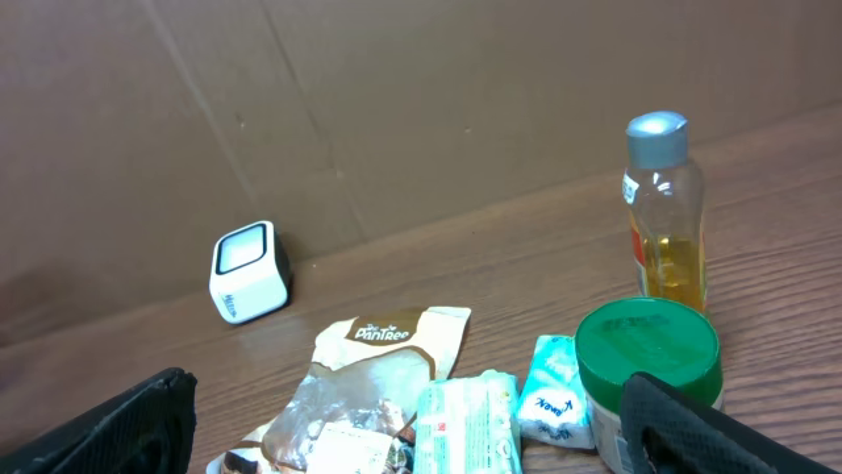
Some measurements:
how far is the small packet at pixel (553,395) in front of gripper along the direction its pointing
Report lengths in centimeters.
13cm.

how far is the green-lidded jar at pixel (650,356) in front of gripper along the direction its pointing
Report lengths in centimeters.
9cm.

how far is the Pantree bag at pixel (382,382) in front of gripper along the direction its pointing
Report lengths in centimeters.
18cm.

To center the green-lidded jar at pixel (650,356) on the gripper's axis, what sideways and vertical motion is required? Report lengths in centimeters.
11cm right and 7cm down.

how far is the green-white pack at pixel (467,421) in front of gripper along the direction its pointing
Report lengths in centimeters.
13cm.

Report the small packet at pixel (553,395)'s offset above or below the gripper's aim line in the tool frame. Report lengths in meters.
0.13m down.

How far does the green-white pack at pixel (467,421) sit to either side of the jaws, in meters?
0.03m right.

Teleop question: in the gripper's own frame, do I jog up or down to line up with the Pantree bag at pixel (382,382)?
Down.

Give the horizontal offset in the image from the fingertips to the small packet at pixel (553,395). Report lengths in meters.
0.08m right.

